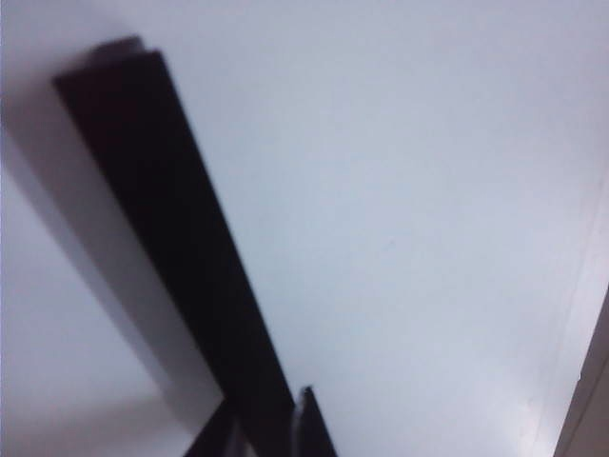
> Could you tell me how far apart point (308, 75) and point (513, 253) really are in millimeters?
Straight line: 81 mm.
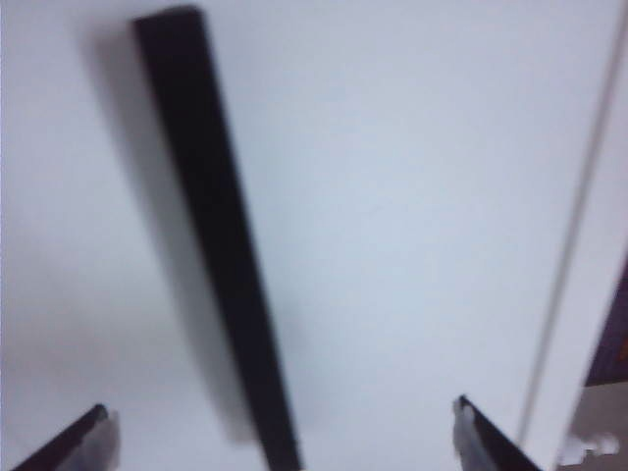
> Could you tell me how far apart point (319, 380) and point (132, 170) really are in millimeters?
Straight line: 95 mm.
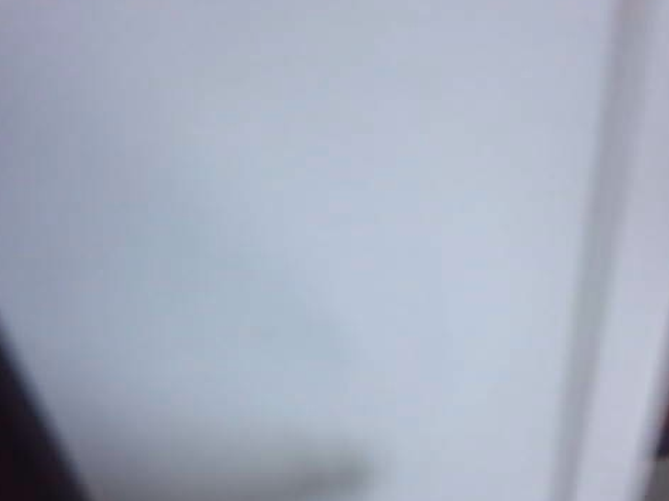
> Could you tell me how far apart point (541, 455) and point (645, 311) really are in millimeters?
Straight line: 37 mm.
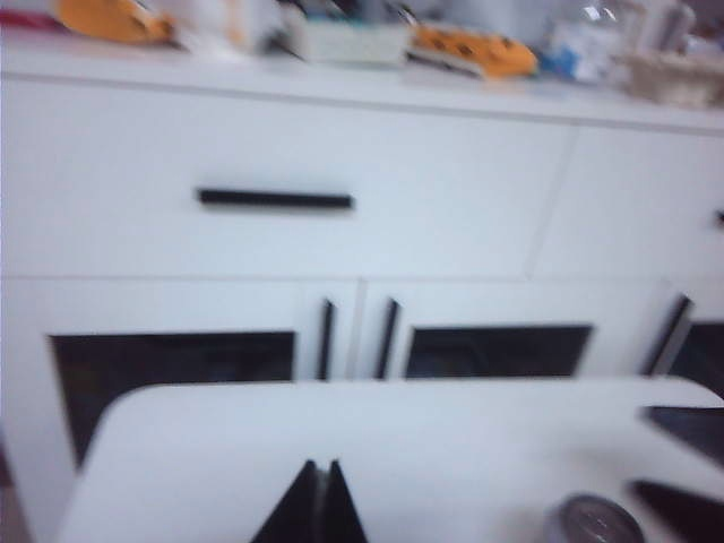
> Could you tell me how far apart point (45, 479) and point (292, 505) really are in millimeters?
Straight line: 709 mm.
